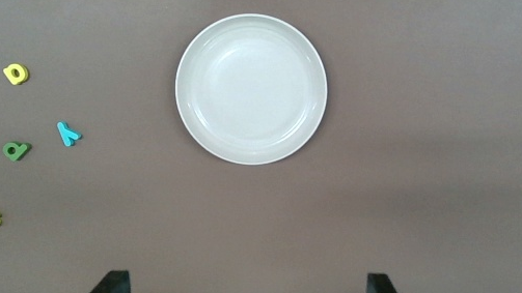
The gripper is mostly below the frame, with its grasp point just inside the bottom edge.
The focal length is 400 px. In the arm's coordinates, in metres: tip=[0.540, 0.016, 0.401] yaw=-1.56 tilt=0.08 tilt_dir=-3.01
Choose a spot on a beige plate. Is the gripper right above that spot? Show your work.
Beige plate: pixel (251, 88)
Where the gripper would land: (264, 123)
Gap right in the image ≈ -0.017 m
Gap up in the image ≈ 0.049 m
Image right, in the arm's axes = (cos(yaw), sin(yaw)) = (cos(-1.56), sin(-1.56)) = (0.011, -1.000)
Image up, in the arm's axes = (-sin(yaw), cos(yaw)) = (1.000, 0.011)
Move = gap right * image right + gap up * image up = -0.017 * (0.011, -1.000) + 0.049 * (1.000, 0.011) = (0.049, 0.018) m
Target = tip + move = (0.540, 0.016) + (0.049, 0.018) = (0.589, 0.034) m
Length of the move = sqrt(0.049^2 + 0.018^2) = 0.052 m
Lined up (within 0.02 m)? 0.052 >= 0.02, so no
